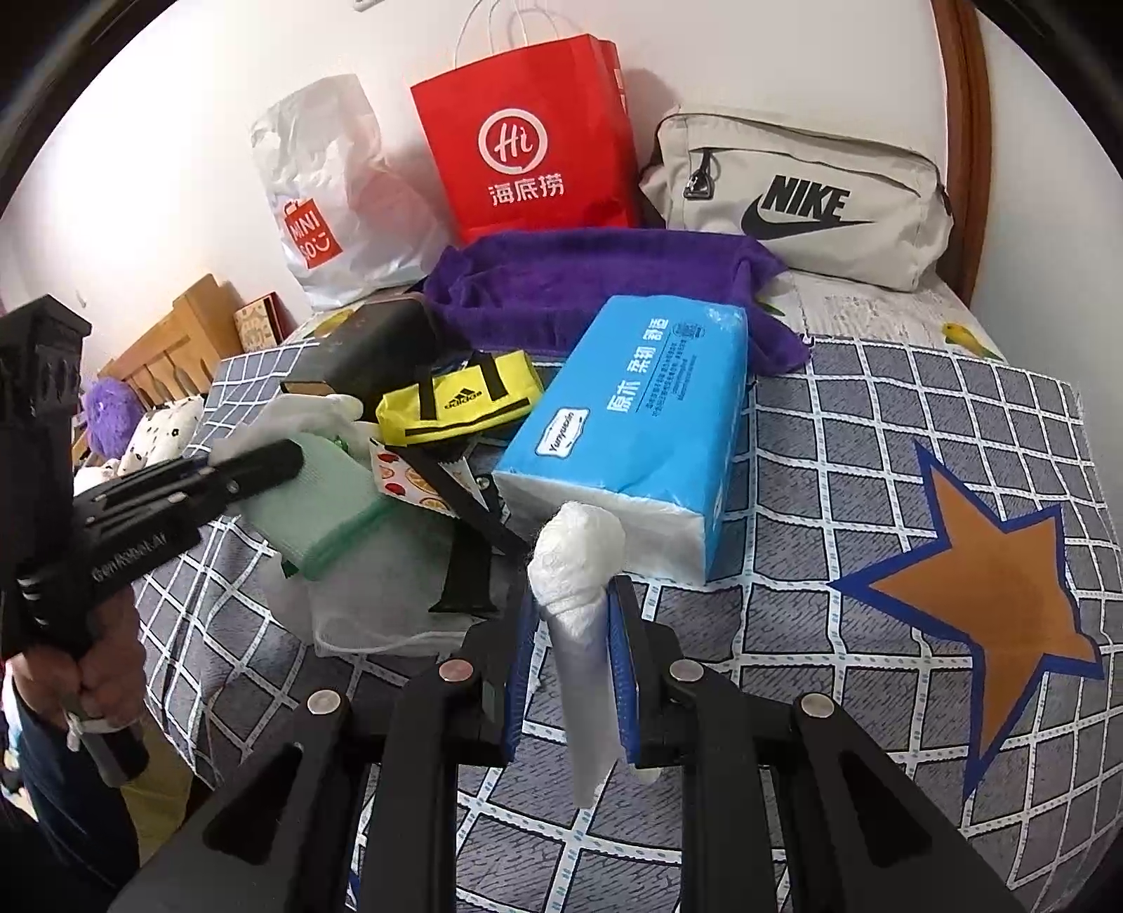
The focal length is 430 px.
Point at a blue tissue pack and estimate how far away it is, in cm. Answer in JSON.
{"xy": [632, 428], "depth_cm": 16.9}
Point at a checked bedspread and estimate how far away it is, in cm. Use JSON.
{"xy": [913, 449], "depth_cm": 19.9}
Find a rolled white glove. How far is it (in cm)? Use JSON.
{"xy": [580, 562], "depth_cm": 10.9}
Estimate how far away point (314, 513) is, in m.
0.162
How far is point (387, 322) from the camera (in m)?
0.296
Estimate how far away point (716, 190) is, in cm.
35.5
